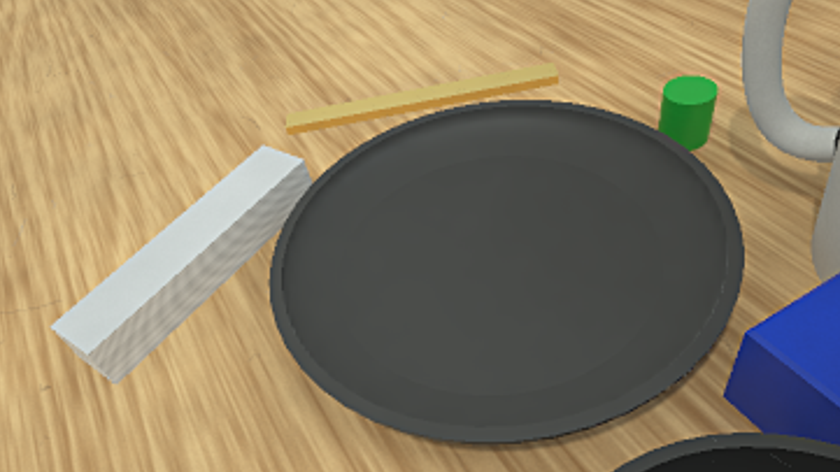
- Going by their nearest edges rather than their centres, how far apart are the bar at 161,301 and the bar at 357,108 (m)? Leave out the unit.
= 0.030
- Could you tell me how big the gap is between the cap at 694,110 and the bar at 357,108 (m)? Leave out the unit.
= 0.051
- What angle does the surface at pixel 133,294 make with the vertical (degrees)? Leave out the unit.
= 89
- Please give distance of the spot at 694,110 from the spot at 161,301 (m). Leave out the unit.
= 0.191
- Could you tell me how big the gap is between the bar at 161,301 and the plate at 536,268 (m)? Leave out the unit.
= 0.009
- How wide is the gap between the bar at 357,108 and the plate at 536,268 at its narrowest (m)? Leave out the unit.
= 0.026
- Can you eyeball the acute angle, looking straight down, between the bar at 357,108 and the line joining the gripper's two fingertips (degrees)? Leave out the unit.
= 2
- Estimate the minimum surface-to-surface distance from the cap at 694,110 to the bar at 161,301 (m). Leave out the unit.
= 0.131
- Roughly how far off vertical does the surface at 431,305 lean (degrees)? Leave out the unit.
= 90
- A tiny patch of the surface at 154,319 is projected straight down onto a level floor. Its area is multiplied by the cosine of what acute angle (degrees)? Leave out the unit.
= 90
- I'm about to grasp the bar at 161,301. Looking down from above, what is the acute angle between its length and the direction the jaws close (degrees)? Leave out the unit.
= 53
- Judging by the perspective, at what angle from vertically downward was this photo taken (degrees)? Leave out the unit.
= 46
